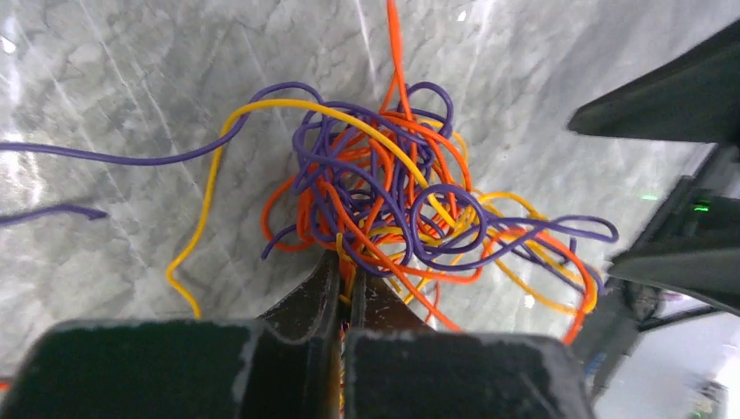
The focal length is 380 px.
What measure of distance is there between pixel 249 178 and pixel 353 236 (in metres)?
0.042

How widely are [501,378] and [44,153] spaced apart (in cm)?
12.1

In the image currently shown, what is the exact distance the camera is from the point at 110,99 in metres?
0.102

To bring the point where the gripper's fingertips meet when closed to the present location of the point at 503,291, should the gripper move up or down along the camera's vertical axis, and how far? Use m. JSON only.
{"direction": "down", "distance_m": 0.032}

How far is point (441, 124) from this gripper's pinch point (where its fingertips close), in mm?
65

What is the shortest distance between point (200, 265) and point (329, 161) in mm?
59

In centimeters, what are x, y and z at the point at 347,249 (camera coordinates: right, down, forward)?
(-0.7, 1.2, 12.1)

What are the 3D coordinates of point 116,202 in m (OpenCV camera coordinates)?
(-0.074, -0.003, 0.110)

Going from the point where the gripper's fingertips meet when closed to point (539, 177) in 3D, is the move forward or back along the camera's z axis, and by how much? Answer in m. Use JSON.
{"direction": "forward", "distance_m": 0.069}

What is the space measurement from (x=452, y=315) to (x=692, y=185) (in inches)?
11.26

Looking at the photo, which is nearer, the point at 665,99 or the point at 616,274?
the point at 616,274

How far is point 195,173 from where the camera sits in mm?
119

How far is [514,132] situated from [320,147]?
11.8 centimetres

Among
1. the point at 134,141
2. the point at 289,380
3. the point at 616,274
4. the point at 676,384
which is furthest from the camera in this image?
the point at 676,384

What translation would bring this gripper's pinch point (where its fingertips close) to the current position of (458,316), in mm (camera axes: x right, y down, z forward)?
(57, 42, 64)

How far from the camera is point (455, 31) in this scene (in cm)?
15.7

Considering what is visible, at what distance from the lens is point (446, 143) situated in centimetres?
12.7

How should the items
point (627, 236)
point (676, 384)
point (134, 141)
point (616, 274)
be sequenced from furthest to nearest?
point (676, 384), point (627, 236), point (616, 274), point (134, 141)

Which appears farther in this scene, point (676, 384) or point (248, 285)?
point (676, 384)

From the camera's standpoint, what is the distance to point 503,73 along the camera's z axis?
0.587 feet

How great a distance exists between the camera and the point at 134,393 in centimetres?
3.0

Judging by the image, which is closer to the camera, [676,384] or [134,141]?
[134,141]

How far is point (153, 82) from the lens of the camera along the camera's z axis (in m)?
0.107

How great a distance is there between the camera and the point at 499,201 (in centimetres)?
20.3

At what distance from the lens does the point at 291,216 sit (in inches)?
5.55

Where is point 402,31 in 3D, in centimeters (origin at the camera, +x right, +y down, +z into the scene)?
(1.3, -6.9, 14.4)

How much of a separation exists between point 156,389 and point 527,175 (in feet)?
0.696
